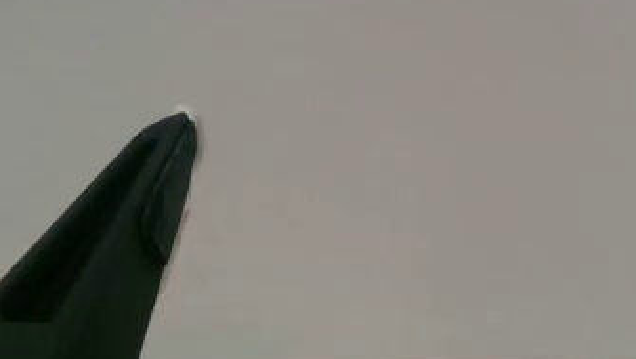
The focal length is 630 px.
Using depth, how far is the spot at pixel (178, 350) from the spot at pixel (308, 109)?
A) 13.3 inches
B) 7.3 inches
B) 7.3 inches
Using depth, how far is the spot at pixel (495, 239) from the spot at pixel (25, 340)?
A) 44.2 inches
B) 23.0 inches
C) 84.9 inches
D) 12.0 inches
D) 12.0 inches
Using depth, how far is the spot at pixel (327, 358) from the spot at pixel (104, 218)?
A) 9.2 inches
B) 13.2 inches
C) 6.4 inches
A) 9.2 inches
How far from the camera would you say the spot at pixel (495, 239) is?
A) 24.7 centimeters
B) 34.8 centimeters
B) 34.8 centimeters
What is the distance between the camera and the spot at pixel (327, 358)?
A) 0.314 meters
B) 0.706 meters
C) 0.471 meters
A) 0.314 meters
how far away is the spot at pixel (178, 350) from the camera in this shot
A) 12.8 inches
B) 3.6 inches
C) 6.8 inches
A) 12.8 inches
